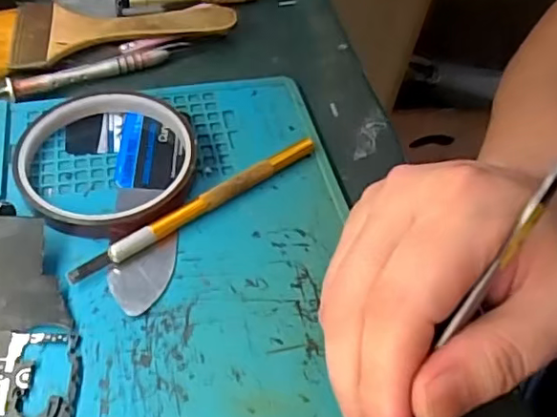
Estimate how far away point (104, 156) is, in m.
0.271
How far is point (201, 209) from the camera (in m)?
0.261
